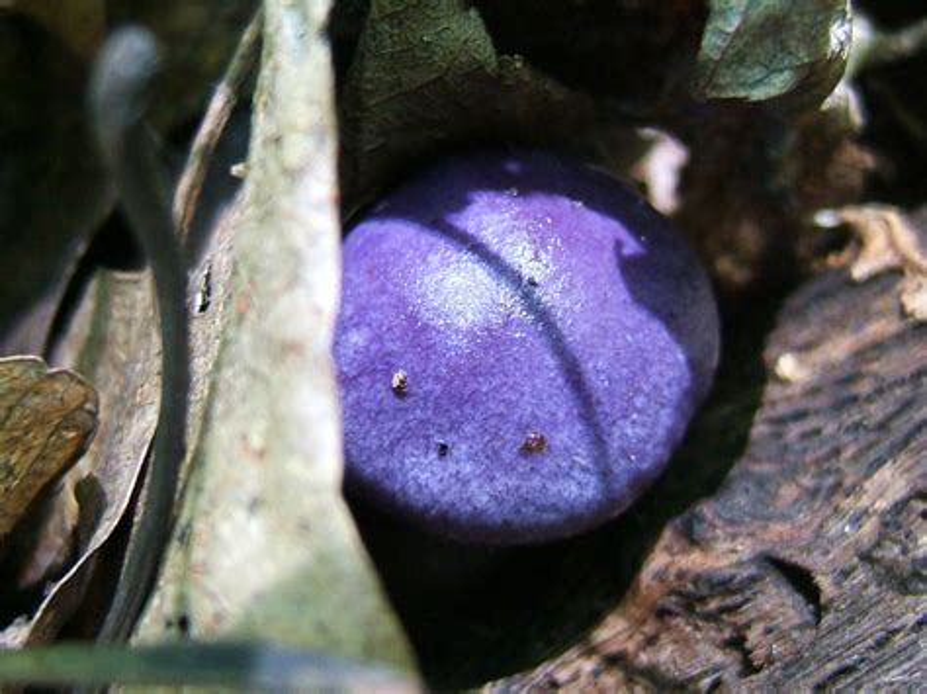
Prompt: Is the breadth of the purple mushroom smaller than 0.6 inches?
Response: No

